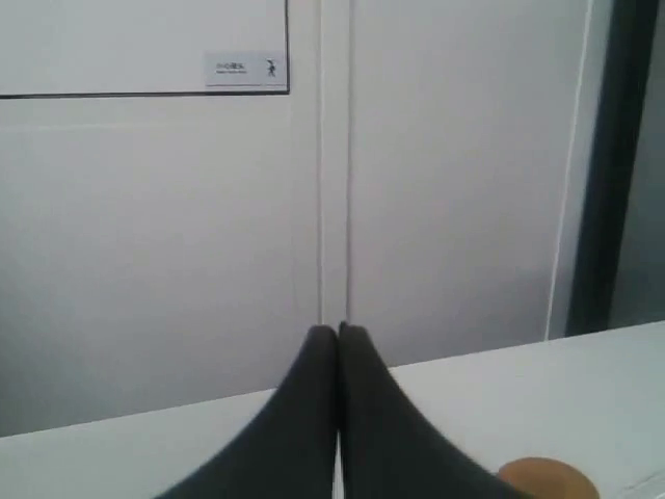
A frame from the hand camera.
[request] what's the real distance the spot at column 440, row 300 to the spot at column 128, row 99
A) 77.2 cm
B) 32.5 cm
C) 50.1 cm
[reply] A
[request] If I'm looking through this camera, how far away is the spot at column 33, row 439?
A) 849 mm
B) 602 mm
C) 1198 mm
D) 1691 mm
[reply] B
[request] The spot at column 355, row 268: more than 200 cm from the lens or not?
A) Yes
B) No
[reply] B
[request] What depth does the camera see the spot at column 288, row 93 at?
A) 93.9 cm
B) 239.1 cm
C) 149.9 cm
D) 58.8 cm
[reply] A
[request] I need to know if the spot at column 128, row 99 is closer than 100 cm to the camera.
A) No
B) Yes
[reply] B
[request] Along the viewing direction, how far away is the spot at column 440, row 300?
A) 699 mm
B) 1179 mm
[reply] B
